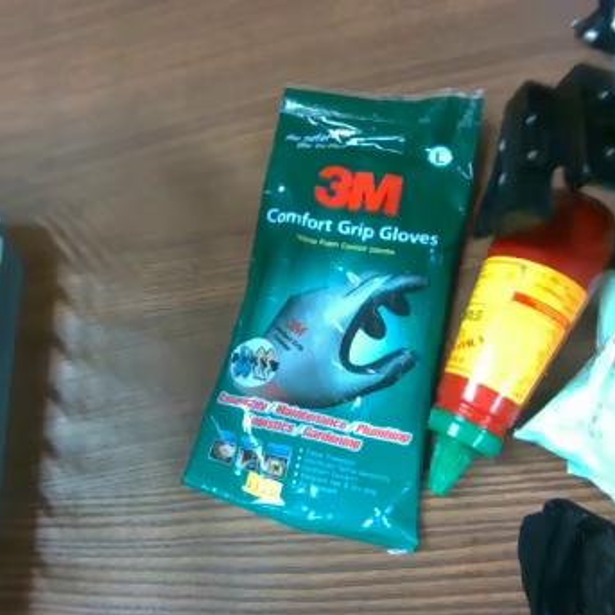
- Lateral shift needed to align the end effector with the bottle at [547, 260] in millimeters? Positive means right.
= +149
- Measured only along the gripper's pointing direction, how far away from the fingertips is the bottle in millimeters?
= 214
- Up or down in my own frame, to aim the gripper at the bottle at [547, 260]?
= down
